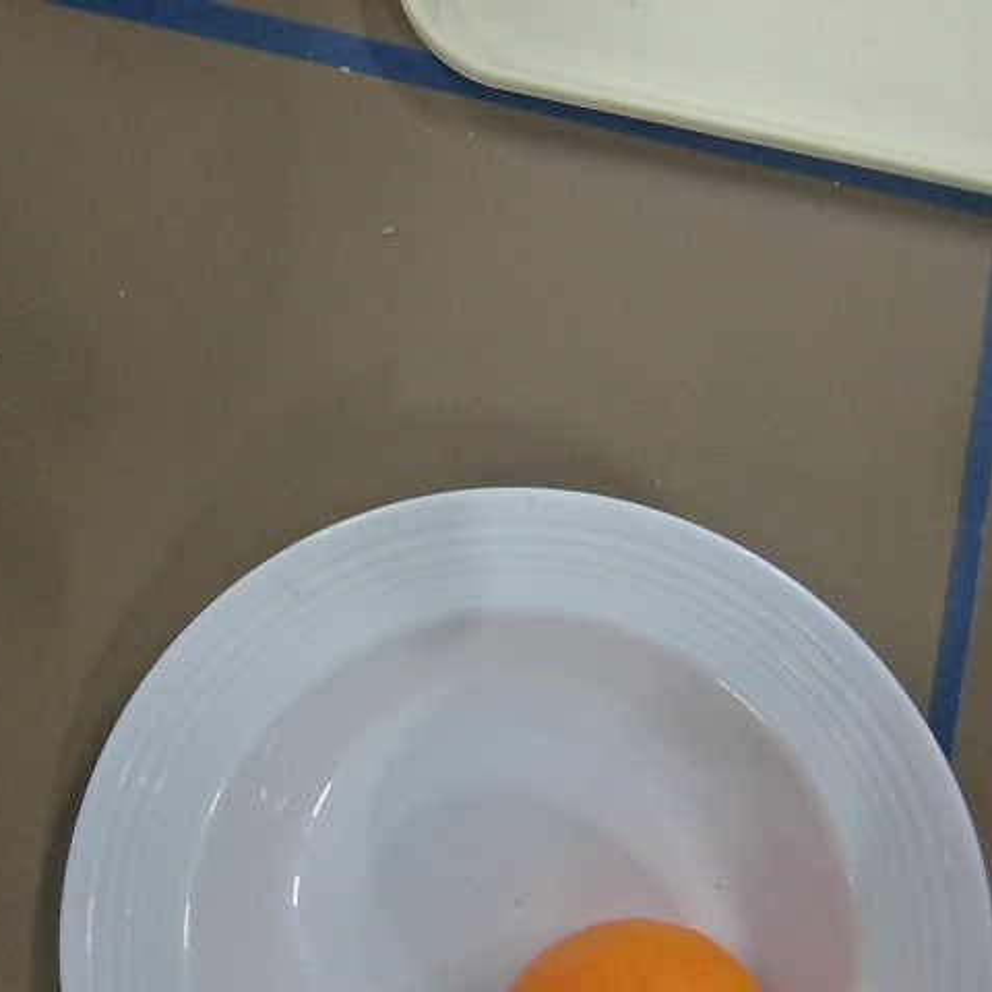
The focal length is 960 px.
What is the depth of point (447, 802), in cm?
26.8
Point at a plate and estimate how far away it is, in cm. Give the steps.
Position in the image: (486, 722)
Edges: (108, 740), (931, 740)
Size in the image = 931 - 108 = 823 px
True size ≈ 22.7 cm
Depth = focal length × true size / size in the image = 960 × 22.7 / 823 = 26.5 cm
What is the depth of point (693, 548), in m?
0.256
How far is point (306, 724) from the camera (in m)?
0.257
